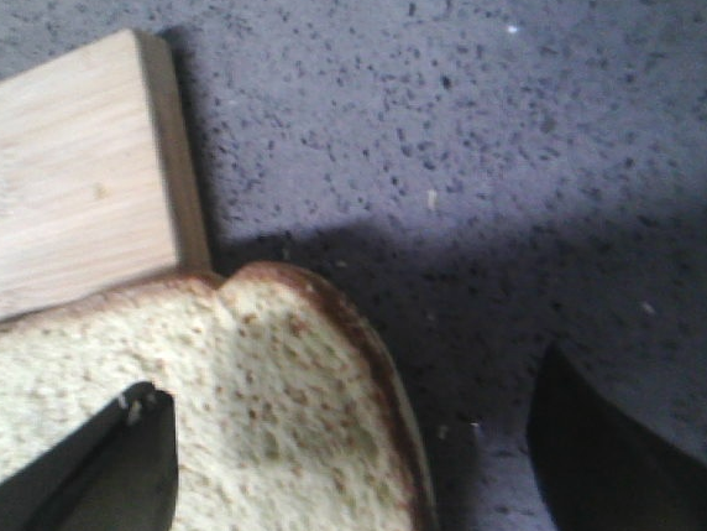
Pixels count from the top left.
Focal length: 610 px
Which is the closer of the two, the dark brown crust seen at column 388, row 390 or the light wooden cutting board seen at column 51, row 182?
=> The dark brown crust
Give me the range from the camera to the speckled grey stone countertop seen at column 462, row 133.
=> ~15.8 cm
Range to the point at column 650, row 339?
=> ~14.4 cm
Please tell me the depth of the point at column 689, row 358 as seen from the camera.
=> ~14.2 cm
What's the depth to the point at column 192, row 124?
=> ~18.5 cm
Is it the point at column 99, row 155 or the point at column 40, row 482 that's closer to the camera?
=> The point at column 40, row 482
